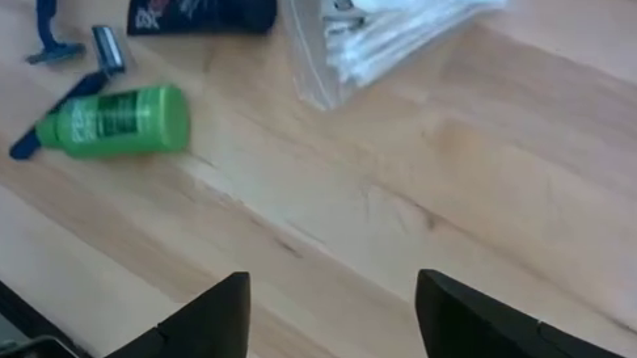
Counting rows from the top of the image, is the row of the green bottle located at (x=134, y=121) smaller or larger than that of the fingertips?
smaller
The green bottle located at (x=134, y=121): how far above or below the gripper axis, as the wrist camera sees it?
up 2.5 cm
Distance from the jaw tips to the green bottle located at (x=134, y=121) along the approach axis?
~14.3 cm
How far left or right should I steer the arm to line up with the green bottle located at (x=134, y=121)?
left 10.3 cm
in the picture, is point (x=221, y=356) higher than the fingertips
no
